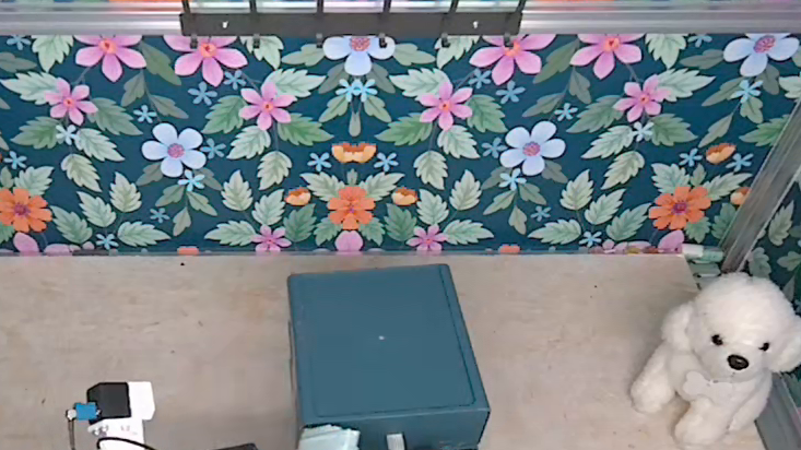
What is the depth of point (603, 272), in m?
1.229
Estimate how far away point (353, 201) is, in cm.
118.9
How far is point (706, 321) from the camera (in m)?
0.922
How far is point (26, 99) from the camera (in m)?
1.053
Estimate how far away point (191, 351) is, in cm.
111.5
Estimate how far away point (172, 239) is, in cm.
123.5
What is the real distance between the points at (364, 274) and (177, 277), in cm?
40.0
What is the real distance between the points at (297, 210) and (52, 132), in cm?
36.2
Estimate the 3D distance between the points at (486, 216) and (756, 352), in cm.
43.8
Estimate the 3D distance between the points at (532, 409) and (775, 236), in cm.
46.3
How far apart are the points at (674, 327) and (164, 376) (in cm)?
66.6
